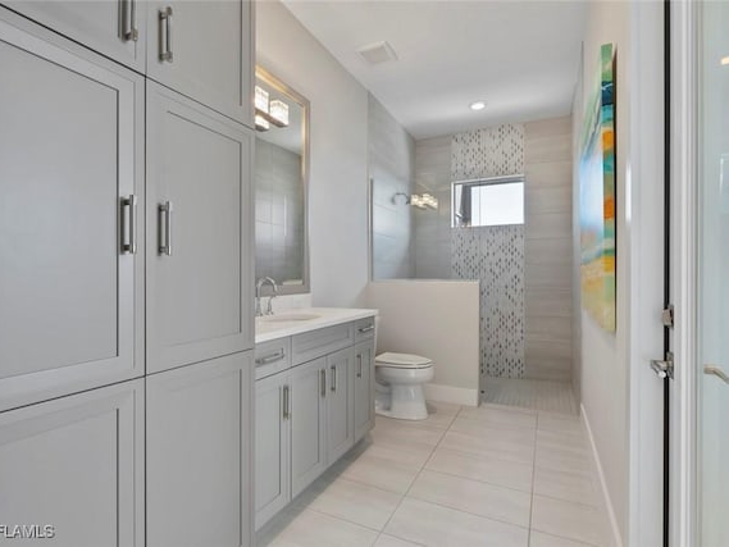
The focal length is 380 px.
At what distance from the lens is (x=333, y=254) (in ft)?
10.00

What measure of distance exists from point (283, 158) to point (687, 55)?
205 centimetres

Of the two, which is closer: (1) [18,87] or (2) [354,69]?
(1) [18,87]

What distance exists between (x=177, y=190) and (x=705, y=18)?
4.94ft

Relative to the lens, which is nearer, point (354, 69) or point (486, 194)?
point (354, 69)

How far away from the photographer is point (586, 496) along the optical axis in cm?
192

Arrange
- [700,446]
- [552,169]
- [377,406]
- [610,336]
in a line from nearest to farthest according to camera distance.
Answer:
[700,446] < [610,336] < [377,406] < [552,169]

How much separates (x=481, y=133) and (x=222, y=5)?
3755 millimetres

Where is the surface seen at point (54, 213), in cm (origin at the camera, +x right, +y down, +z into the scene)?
(-67, -13, 86)

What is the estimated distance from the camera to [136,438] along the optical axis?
1.02 metres

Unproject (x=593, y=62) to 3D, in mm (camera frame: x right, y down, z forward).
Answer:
(1269, -1168, 2086)

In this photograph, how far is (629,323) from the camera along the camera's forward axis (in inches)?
48.4

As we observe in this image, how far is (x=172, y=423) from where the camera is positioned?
3.69ft

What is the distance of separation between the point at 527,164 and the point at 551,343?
200 centimetres

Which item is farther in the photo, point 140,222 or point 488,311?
point 488,311

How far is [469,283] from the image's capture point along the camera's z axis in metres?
3.35

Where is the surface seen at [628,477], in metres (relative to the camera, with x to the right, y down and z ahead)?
(0.85, 0.66, 1.22)

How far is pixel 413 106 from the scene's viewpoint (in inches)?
154

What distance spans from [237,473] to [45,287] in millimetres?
892

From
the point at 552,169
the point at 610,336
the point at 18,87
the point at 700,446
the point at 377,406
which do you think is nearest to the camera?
the point at 18,87

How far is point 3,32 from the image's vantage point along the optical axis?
30.6 inches

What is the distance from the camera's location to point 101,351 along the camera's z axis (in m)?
0.94

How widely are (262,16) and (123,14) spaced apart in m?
1.56
